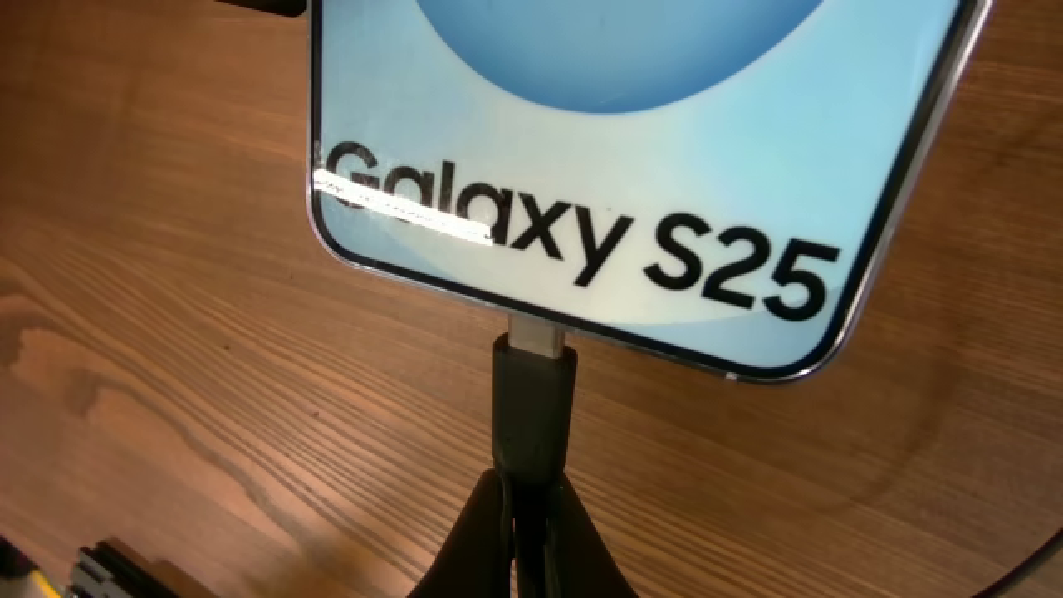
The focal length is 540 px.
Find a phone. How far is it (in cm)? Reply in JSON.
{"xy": [622, 166], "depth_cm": 5.8}
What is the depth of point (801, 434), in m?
0.288
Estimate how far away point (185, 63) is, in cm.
48.5
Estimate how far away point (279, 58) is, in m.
0.446
